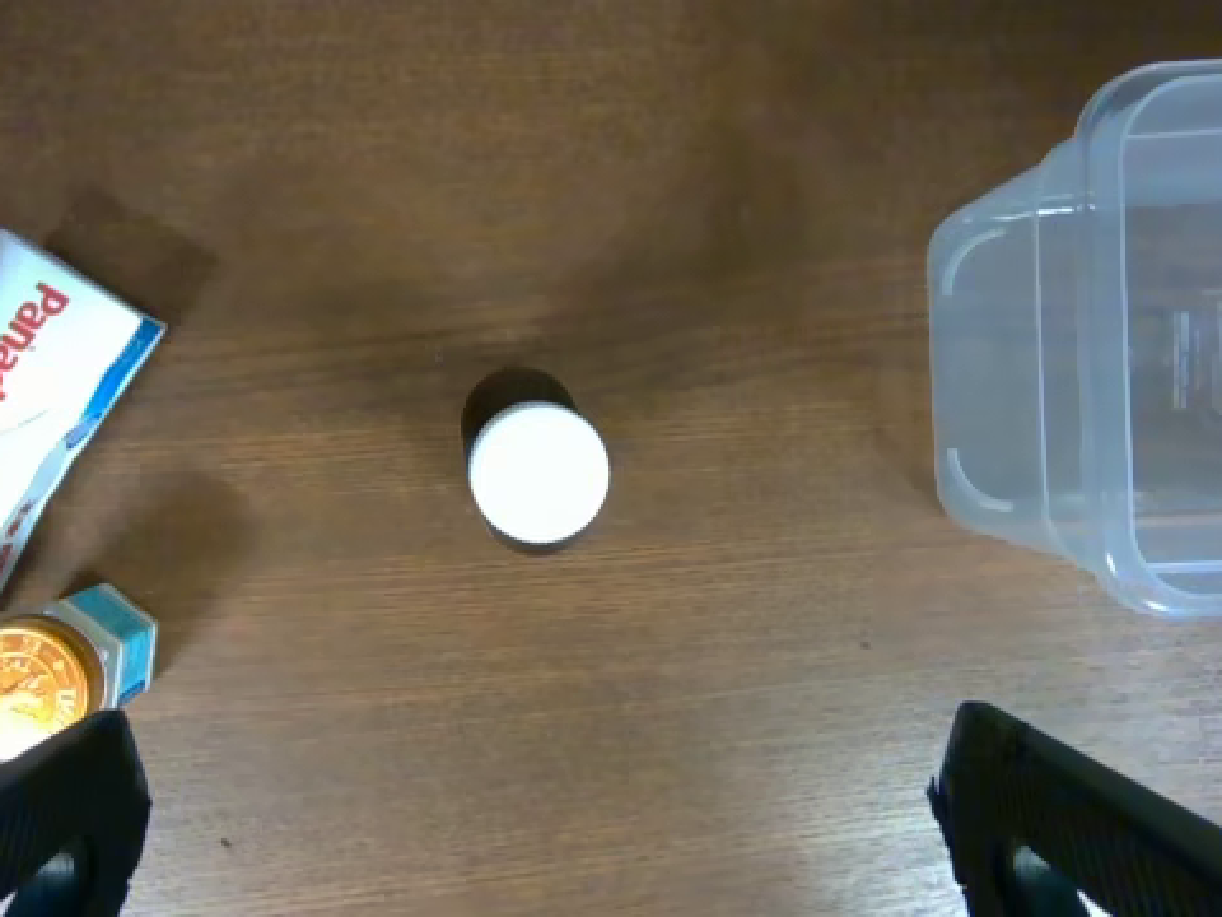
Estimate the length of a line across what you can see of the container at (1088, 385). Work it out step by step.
Physical size ≈ 13.0 cm
Edges: (1145, 70), (1145, 610)
Apparent size = 610 − 70 = 540 px
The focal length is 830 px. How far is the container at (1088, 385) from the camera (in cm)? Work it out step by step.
Distance = focal length × physical size / apparent size = 830 × 13.0 / 540 = 20.0 cm
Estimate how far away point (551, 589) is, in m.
0.29
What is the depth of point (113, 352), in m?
0.25
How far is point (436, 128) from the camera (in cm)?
28.3
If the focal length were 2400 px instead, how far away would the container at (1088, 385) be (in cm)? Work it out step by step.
Distance = focal length × physical size / apparent size = 2400 × 13.0 / 540 = 57.8 cm
